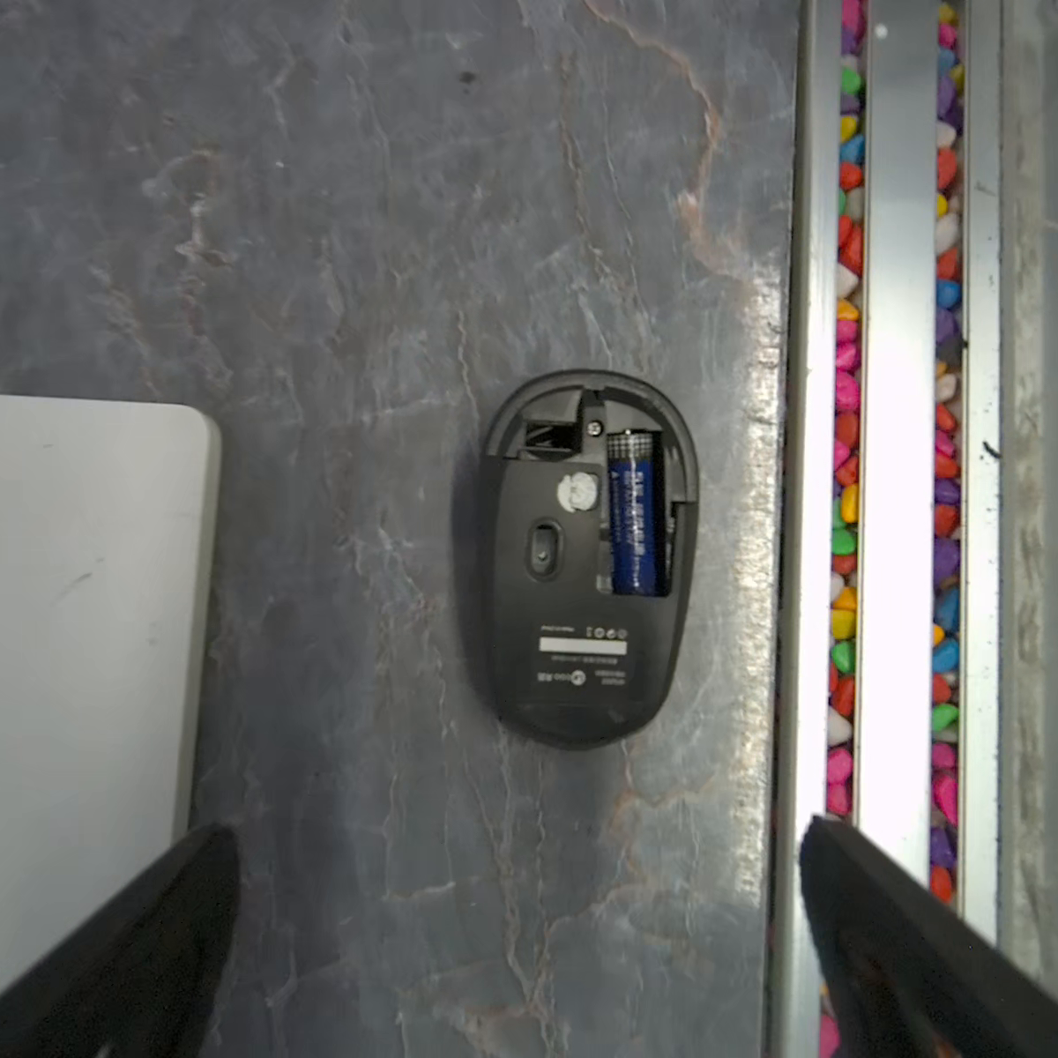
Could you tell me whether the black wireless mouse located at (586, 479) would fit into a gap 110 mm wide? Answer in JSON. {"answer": true}
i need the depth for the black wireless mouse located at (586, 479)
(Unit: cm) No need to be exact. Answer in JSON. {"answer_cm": 16}
